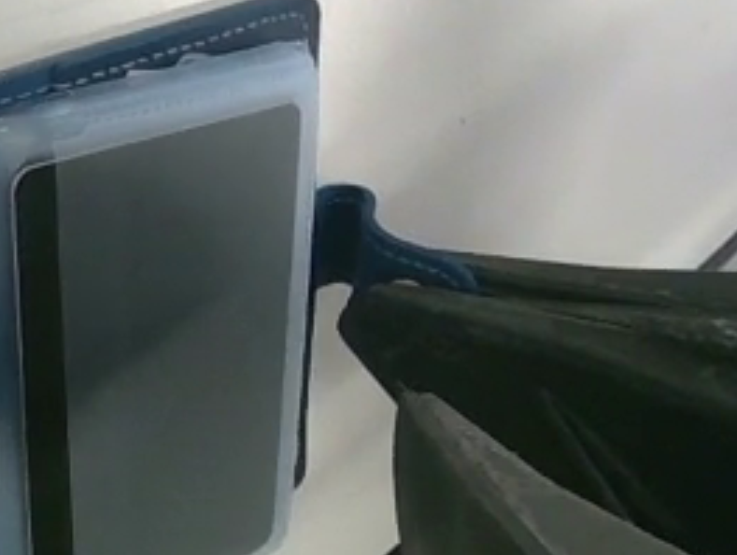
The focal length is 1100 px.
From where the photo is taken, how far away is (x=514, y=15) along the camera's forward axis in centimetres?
25.6

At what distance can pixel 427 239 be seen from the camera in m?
0.259

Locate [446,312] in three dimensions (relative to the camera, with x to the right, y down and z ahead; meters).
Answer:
(0.013, 0.006, 0.187)

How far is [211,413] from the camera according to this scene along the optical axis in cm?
18.1

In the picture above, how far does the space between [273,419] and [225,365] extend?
0.069 ft

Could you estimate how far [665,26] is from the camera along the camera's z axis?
1.109ft

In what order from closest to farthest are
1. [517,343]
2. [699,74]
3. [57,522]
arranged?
[57,522] < [517,343] < [699,74]

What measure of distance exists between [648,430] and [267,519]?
0.238 feet

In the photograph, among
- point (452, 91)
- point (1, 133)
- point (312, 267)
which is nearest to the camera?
point (1, 133)

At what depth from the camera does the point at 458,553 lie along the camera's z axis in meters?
0.119

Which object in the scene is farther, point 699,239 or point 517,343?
point 699,239

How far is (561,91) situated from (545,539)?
213 mm

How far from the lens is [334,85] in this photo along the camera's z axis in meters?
0.206

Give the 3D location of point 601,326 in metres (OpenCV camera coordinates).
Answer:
(0.037, 0.008, 0.182)

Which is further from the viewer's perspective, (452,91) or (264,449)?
(452,91)

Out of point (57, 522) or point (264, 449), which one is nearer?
point (57, 522)

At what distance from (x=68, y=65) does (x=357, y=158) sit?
83 millimetres

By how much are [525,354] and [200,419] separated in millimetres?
54

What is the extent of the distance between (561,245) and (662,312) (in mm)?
146

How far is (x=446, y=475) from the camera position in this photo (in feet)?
0.404

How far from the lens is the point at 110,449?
6.46 inches

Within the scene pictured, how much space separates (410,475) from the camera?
0.149 metres

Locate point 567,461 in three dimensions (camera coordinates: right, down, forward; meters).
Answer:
(0.032, 0.030, 0.185)
